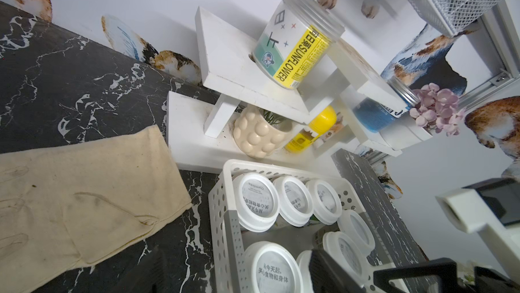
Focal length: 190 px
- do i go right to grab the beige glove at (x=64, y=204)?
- nope
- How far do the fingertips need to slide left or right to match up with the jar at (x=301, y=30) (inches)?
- 2.7 inches to the right
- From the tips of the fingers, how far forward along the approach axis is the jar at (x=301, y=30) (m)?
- 0.188 metres
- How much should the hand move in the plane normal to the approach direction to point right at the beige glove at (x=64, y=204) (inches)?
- 6.8 inches to the left, then 1.6 inches down
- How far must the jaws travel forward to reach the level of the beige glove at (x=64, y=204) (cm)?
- 8.5 centimetres
